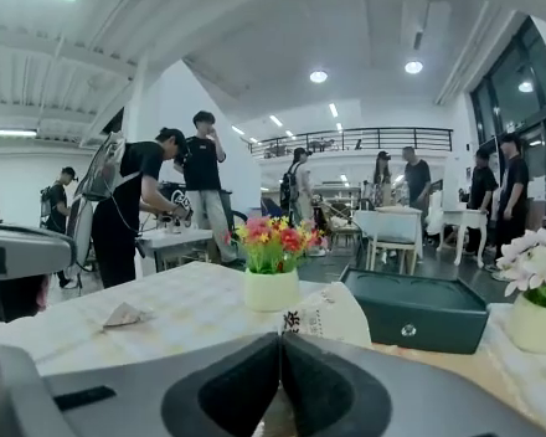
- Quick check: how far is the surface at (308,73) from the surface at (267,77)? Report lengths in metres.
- 1.39 m
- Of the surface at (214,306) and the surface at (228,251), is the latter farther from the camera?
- Yes
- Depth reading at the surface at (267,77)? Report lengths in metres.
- 5.77 m
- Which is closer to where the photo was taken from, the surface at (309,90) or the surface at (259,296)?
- The surface at (259,296)
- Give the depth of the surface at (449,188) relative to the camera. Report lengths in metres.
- 2.18 m
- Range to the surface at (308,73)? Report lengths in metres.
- 5.35 m
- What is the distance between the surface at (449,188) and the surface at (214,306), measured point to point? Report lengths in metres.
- 3.39 m
